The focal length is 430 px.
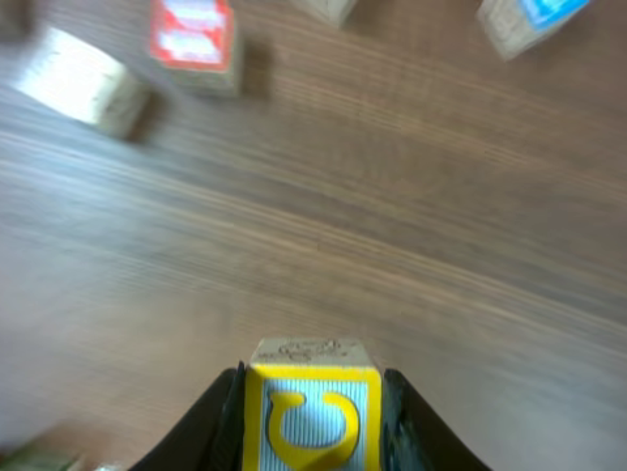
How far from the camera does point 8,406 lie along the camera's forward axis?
0.684 feet

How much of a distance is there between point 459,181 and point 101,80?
0.174m

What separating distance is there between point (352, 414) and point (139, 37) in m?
0.212

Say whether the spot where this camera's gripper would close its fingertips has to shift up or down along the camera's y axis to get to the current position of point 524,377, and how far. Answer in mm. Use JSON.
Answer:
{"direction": "down", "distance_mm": 37}

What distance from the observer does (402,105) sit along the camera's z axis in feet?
0.706

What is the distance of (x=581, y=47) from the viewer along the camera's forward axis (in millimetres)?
218

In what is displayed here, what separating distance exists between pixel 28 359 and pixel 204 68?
0.166m

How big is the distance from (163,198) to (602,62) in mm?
236

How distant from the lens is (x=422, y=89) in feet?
0.708

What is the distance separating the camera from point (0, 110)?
0.213m

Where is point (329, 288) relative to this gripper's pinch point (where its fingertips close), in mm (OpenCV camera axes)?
(8, -8, 118)

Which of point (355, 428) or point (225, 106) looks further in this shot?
point (225, 106)

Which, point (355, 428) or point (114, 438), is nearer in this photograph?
point (355, 428)

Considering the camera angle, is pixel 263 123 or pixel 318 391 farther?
pixel 263 123

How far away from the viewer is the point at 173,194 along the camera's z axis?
0.213 m

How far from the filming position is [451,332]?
0.213 m

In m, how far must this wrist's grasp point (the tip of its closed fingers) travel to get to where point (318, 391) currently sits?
0.011

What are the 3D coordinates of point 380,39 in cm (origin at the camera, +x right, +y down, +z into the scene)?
(3.5, -10.0, 21.6)

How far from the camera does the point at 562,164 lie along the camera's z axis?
216 mm

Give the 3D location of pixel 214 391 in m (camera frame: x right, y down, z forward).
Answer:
(-0.018, 0.029, 0.080)

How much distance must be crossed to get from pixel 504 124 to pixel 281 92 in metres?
0.115

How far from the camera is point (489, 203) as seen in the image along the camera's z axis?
215 millimetres

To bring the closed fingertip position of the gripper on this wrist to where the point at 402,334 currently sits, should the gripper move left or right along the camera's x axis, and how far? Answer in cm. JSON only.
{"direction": "right", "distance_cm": 4.5}

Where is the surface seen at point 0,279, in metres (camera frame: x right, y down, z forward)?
(-0.156, 0.022, 0.210)

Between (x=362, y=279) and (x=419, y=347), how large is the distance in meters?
0.045
